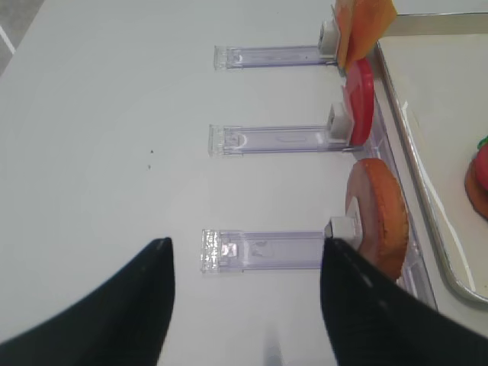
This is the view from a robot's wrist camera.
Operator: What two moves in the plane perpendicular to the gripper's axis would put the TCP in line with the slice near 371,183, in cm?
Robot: right 8.8, down 3.6
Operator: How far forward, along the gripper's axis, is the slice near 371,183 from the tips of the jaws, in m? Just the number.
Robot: 0.134
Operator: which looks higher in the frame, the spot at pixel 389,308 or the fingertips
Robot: the fingertips
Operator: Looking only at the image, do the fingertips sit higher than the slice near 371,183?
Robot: no
